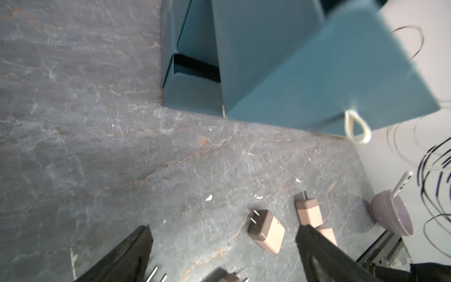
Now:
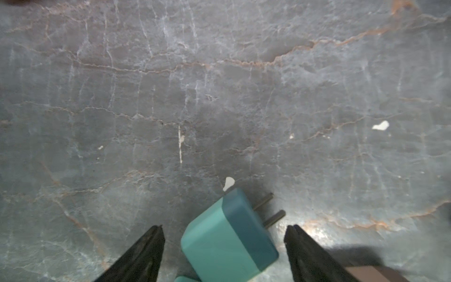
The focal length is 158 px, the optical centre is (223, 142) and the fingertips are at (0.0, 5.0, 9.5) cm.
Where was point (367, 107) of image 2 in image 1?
[201, 191]
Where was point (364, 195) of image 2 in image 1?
[210, 238]
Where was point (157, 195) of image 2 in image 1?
out of view
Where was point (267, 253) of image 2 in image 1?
out of view
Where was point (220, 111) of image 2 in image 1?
[110, 222]
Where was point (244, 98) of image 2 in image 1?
[128, 207]
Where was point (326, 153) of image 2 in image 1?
[186, 223]
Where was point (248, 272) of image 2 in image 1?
out of view
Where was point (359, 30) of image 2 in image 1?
[188, 154]
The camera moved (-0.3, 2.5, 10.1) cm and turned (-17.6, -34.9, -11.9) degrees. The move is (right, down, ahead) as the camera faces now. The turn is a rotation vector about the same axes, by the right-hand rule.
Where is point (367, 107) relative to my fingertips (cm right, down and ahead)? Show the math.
In image 1: (201, 191)
Lens distortion: small
Corrected for the turn = (201, 191) rotated by (17.6, 34.9, 11.9) degrees = (297, 147)
Shift in x = 297 − 367 = -70 px
Pixels from centre = 297 − 223 = 74 px
Depth = (focal length × move right − pixels from centre × move ahead) ÷ shift = (158 × (-0.3) − 74 × 10.1) ÷ (-70) = (-47.4 − 747.4) ÷ (-70) = -794.8 ÷ (-70) = 11.4 cm
Right of the camera = (x − centre x) × depth ÷ focal length = (367 − 223) × 11.4 ÷ 158 = 10.4 cm
Down from the camera = (y − centre y) × depth ÷ focal length = (107 − 142) × 11.4 ÷ 158 = -2.5 cm
Offset = (right, down, depth) − fingertips = (10.4, -2.5, 11.4) − (0.0, 5.0, 9.5) = (10.4, -7.5, 1.9) cm
If I closed now, would that point be between the fingertips? no
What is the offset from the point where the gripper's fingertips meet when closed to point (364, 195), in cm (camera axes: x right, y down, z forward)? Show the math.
In image 1: (210, 238)
Lens distortion: small
Corrected for the turn = (210, 238) rotated by (17.6, 34.9, 11.9) degrees = (294, 192)
Shift in x = 294 − 364 = -70 px
Pixels from centre = 294 − 223 = 71 px
Depth = (focal length × move right − pixels from centre × move ahead) ÷ shift = (158 × (-0.3) − 71 × 10.1) ÷ (-70) = (-47.4 − 717.1) ÷ (-70) = -764.5 ÷ (-70) = 10.9 cm
Right of the camera ≈ 9.7 cm
Down from the camera ≈ 3.4 cm
Offset = (right, down, depth) − fingertips = (9.7, 3.4, 10.9) − (0.0, 5.0, 9.5) = (9.7, -1.6, 1.4) cm
If I closed now, would that point be between the fingertips? no
